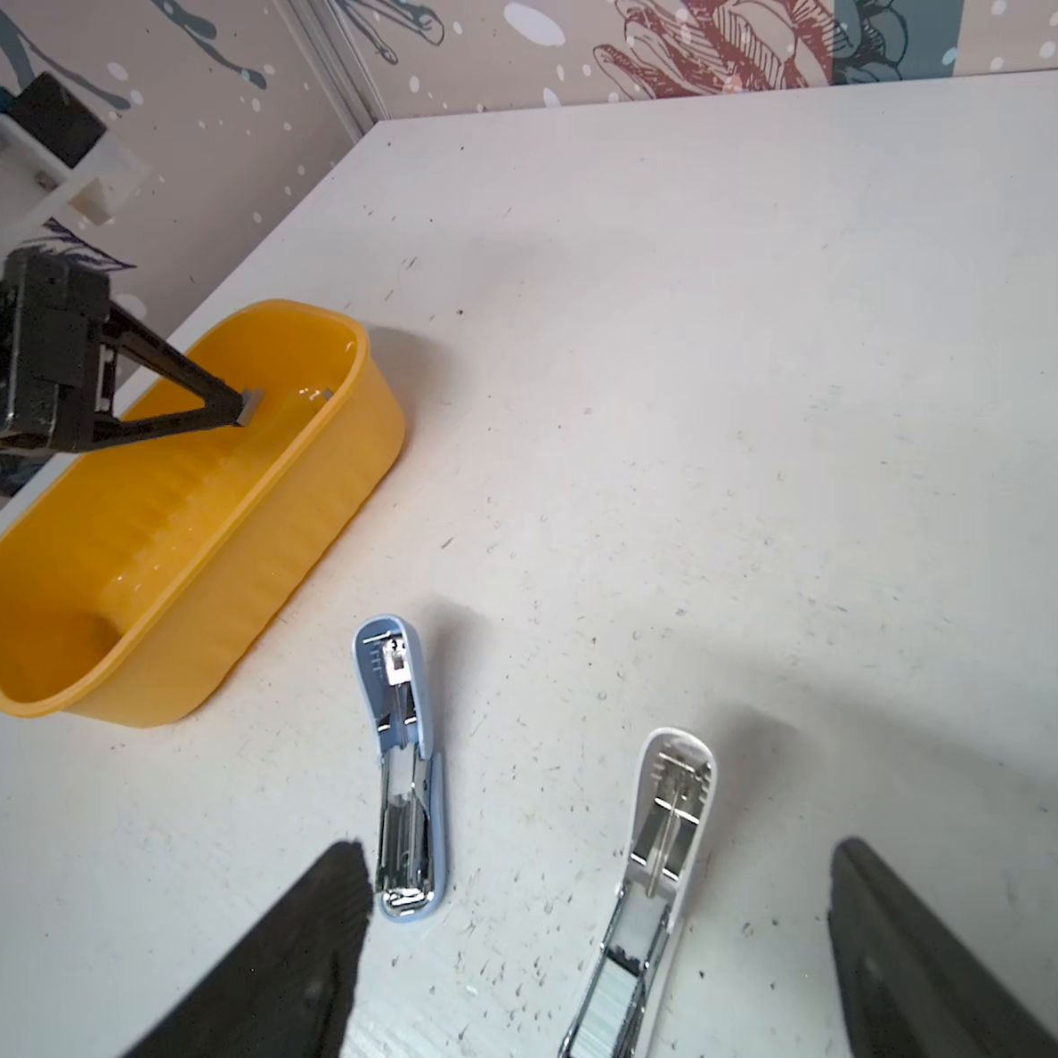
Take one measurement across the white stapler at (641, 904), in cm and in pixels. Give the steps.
Actual size: about 2.4 cm
Edges: (616, 897), (683, 916)
Size in pixels = sqrt((683 - 616)^2 + (916 - 897)^2) = 70 px
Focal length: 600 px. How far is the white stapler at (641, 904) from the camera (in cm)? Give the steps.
Depth = focal length * actual size / size in pixels = 600 * 2.4 / 70 = 20.6 cm
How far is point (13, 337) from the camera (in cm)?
23.1
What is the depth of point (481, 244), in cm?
48.3
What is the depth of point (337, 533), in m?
0.353
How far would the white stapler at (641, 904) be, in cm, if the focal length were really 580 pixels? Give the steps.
Depth = focal length * actual size / size in pixels = 580 * 2.4 / 70 = 19.9 cm
